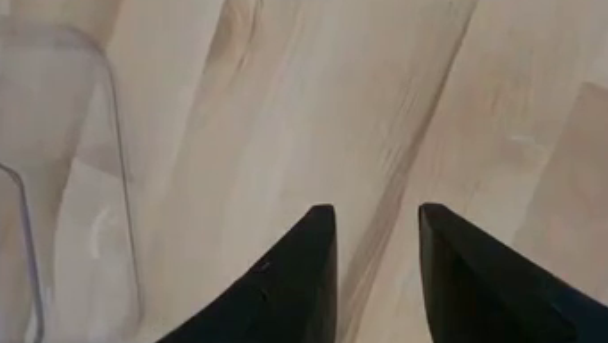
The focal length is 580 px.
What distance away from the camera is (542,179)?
218 mm

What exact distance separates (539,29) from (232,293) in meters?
0.18

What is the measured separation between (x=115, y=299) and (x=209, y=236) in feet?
0.19

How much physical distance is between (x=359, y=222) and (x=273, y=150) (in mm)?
45

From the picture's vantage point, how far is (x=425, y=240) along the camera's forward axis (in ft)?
0.34

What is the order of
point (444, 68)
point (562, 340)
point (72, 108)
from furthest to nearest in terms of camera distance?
point (72, 108) → point (444, 68) → point (562, 340)

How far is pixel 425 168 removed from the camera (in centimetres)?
22.7

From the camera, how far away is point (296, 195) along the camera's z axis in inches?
9.50

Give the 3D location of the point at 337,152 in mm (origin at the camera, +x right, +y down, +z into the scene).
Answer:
(14, -8, 233)

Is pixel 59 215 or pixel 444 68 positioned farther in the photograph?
pixel 59 215

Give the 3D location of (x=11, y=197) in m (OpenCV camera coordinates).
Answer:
(-0.134, 0.011, 0.272)

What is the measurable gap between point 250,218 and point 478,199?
0.308 feet

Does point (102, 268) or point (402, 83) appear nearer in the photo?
point (402, 83)

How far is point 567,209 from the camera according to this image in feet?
0.72

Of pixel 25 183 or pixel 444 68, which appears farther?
pixel 25 183

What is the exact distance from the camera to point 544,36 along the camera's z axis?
0.674 ft

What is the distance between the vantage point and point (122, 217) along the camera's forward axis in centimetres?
26.1

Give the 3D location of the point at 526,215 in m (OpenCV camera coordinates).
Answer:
(0.086, 0.017, 0.223)

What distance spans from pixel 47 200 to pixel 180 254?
0.07 metres

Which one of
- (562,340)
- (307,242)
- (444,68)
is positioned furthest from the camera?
(444,68)

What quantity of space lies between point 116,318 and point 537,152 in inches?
7.78

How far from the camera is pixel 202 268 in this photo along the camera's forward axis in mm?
259

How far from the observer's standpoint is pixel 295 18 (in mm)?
224
